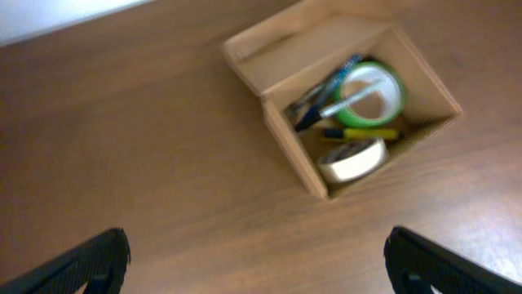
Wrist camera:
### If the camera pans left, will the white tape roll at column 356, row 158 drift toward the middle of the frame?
No.

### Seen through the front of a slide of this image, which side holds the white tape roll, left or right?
Right.

